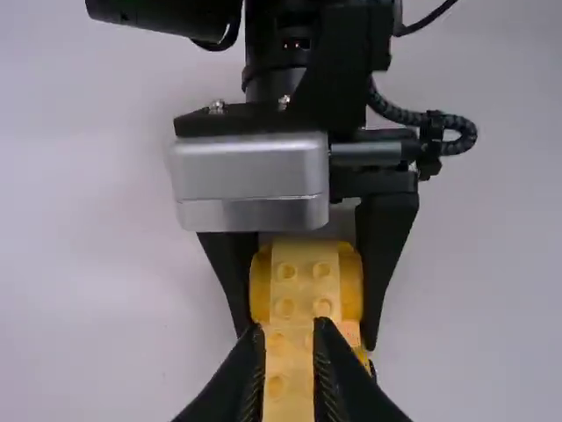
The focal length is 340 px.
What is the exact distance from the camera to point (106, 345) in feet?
0.611

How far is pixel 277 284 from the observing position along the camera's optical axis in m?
0.156

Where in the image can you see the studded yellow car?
[306,280]

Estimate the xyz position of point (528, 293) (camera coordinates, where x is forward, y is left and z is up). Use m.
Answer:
(0.185, -0.131, -0.043)

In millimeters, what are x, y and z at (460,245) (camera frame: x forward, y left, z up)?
(201, -101, -18)

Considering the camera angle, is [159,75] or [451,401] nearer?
[451,401]

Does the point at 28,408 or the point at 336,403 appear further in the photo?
the point at 28,408

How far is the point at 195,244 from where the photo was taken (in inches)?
8.35

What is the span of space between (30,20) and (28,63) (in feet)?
0.232

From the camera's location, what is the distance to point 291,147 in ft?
0.282

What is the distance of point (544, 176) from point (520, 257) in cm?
6.4

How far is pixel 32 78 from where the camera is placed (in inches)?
11.83

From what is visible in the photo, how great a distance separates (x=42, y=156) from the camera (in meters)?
0.255

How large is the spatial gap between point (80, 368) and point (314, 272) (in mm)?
138

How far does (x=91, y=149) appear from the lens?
0.838ft

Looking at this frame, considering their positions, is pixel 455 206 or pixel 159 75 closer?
pixel 455 206

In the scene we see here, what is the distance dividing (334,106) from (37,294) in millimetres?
212

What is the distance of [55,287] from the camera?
20.4 centimetres
